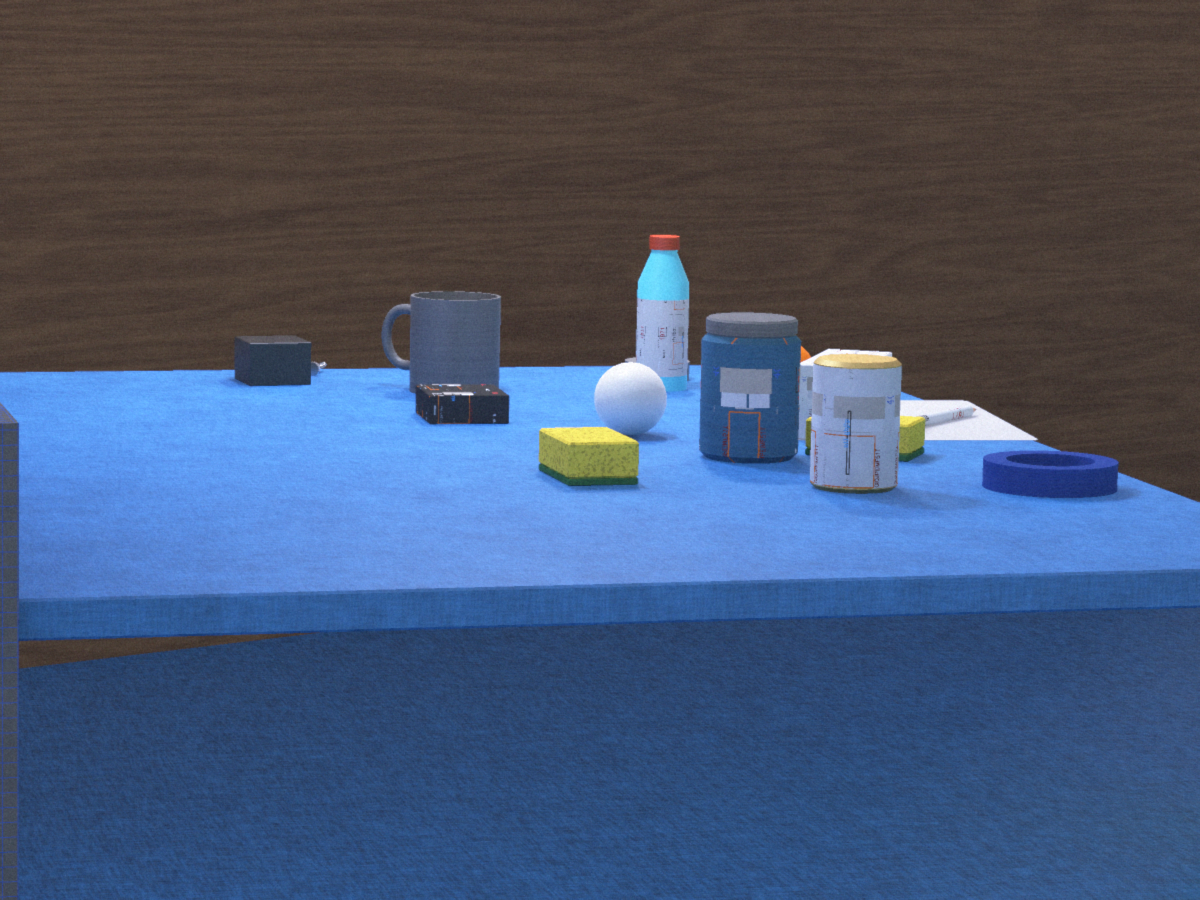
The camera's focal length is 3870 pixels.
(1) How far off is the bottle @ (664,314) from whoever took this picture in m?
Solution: 3.87
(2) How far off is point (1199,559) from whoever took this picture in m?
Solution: 2.93
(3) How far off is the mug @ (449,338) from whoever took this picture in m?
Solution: 3.80
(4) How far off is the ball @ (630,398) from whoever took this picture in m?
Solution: 3.52
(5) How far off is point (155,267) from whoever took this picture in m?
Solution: 6.82
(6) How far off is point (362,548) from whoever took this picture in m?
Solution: 2.90
